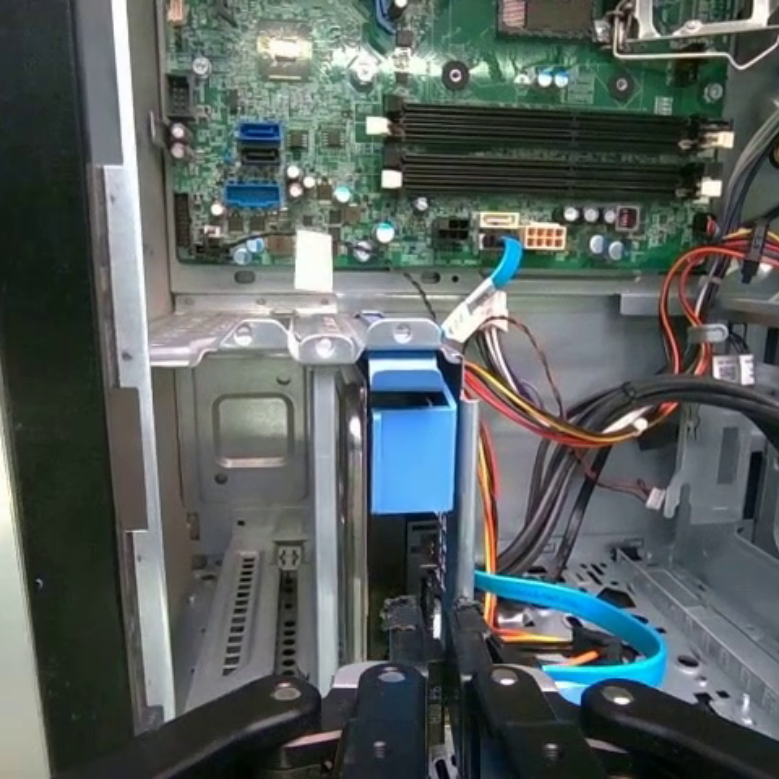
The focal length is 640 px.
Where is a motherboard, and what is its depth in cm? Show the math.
Location: (421, 130)
Endpoints: (166, 135), (731, 135)
Apparent size = 731 − 166 = 565 px
Real size ≈ 24.5 cm
Distance = focal length × real size ÷ apparent size = 640 × 24.5 ÷ 565 = 27.8 cm
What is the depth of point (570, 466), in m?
0.278
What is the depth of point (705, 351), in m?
0.299
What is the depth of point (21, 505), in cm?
13.4
